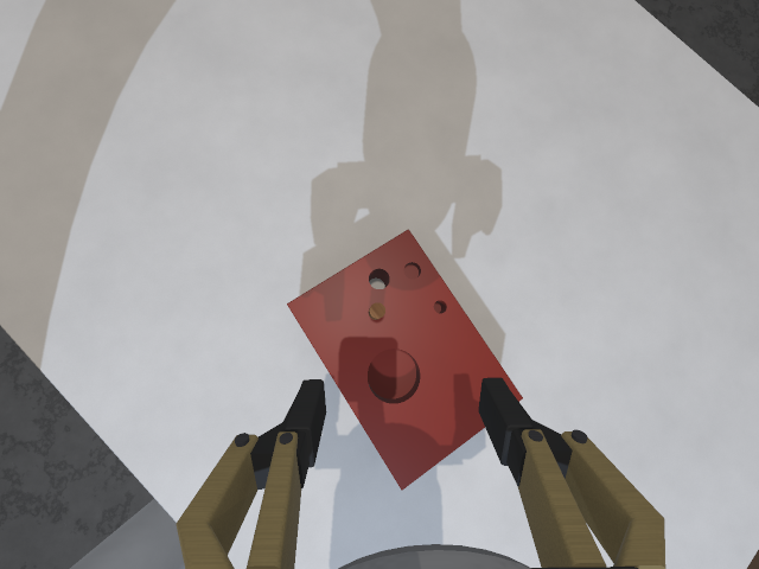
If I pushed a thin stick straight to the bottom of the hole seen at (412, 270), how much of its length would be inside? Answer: About 0.7 cm.
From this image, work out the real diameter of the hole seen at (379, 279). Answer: About 1.4 cm.
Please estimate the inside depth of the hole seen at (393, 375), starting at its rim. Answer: About 1.2 cm.
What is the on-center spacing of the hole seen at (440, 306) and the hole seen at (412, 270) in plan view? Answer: About 2.9 cm.
